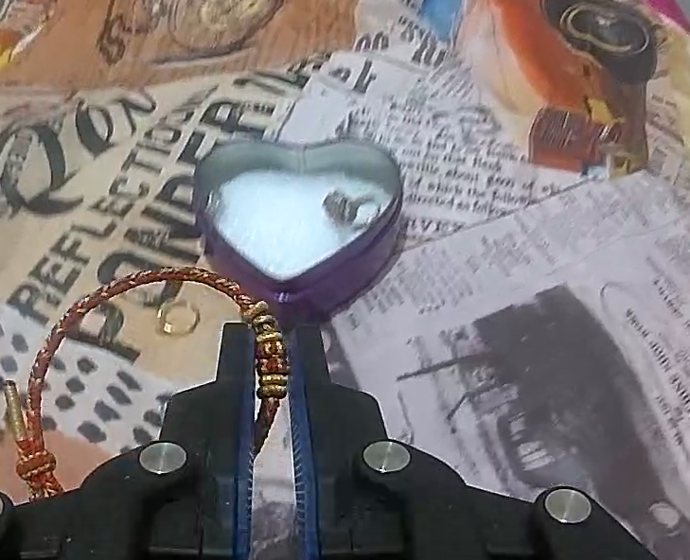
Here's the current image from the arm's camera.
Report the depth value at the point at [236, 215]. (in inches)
10.5 inches
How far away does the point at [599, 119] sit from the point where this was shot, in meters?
0.519 meters
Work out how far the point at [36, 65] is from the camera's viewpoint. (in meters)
0.560 meters
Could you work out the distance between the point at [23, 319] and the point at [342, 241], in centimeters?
14.6 centimeters
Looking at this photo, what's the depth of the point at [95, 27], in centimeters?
57.6 centimeters
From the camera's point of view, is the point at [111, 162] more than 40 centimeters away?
No
